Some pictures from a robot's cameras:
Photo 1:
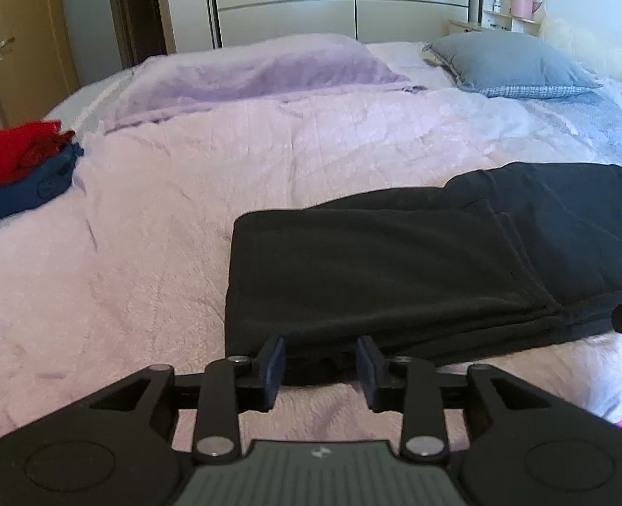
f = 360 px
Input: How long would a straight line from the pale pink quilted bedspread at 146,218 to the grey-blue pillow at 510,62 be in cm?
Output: 93.9
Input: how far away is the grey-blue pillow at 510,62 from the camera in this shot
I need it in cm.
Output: 74.9
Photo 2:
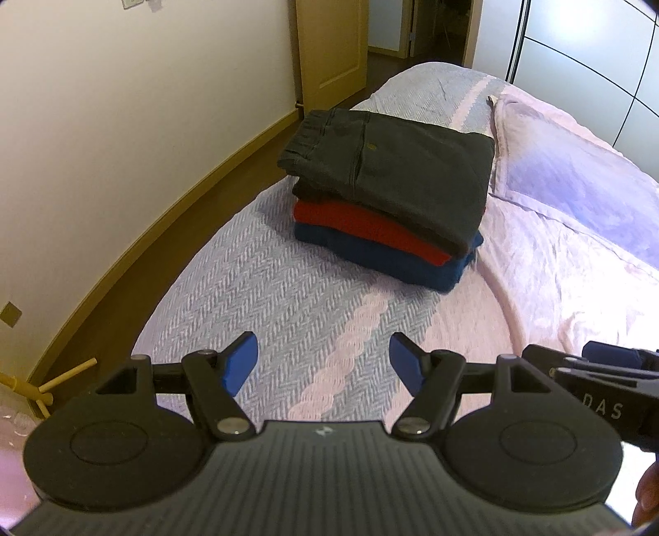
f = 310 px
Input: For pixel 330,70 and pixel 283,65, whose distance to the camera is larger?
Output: pixel 330,70
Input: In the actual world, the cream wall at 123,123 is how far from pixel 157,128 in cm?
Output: 17.0
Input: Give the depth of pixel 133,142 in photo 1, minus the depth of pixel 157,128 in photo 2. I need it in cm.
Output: -41.8
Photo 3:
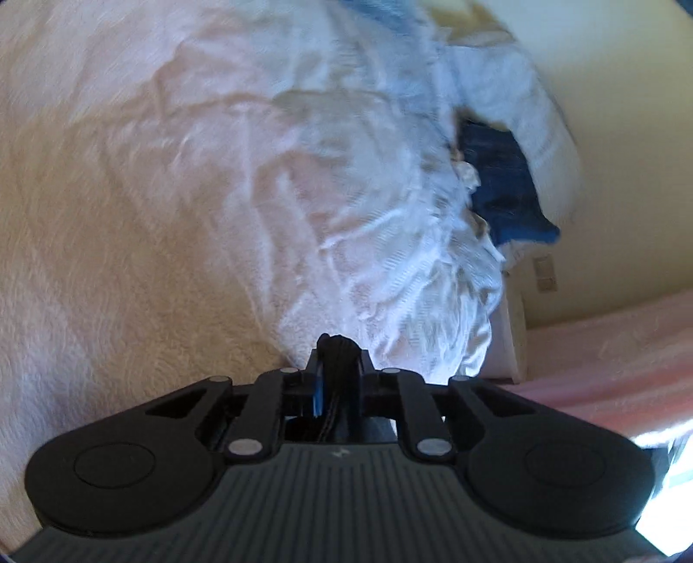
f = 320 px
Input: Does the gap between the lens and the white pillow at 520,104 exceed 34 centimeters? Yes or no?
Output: Yes.
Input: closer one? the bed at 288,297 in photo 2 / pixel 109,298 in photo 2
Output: bed at 288,297 in photo 2
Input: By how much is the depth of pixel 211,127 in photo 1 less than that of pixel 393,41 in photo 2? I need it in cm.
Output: 178.9
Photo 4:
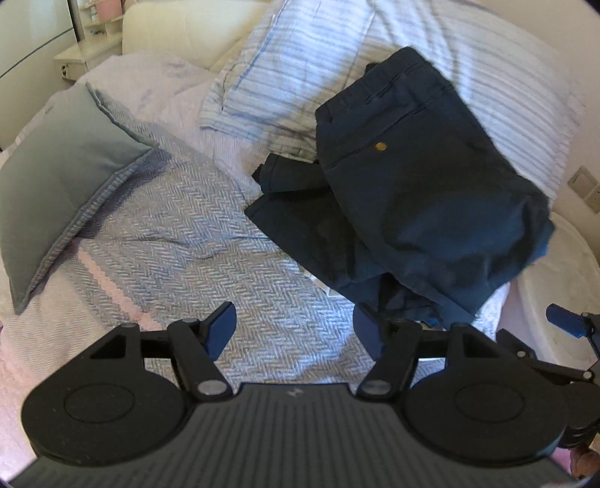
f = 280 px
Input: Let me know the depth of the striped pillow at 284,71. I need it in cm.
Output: 44.6
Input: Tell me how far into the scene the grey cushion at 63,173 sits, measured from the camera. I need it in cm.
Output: 36.9
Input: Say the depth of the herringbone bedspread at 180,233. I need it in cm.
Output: 45.1
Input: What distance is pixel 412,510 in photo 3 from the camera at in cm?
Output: 4.3
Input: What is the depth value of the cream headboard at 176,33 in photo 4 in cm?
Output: 63.3
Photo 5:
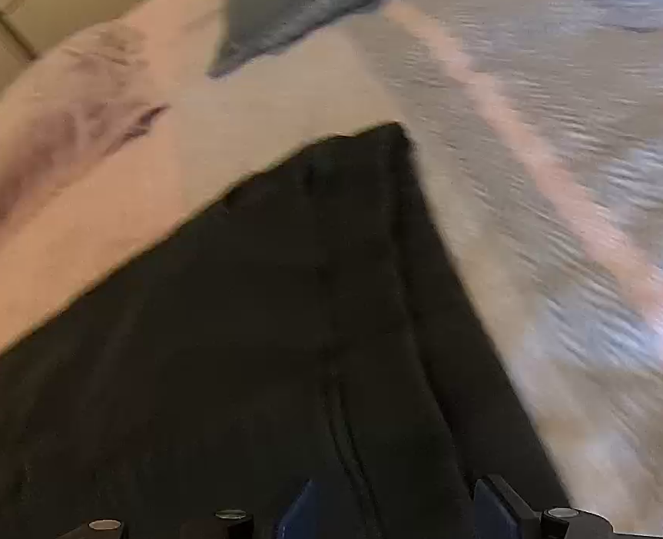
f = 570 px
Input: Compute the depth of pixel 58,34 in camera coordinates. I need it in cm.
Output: 185.1
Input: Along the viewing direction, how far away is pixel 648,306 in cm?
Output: 23.0
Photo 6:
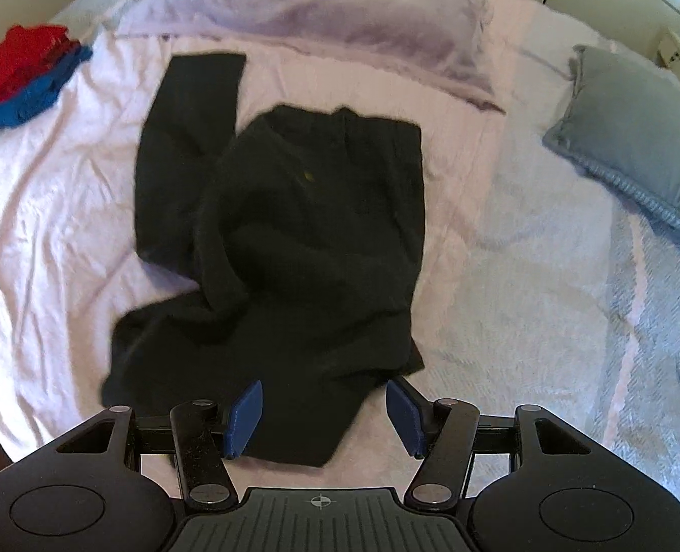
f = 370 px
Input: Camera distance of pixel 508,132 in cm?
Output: 52.1
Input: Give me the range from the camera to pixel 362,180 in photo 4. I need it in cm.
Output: 35.4
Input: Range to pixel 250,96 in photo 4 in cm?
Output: 46.6
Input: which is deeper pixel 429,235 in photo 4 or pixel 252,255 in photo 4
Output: pixel 252,255 in photo 4
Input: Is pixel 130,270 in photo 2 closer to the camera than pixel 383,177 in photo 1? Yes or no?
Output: No.
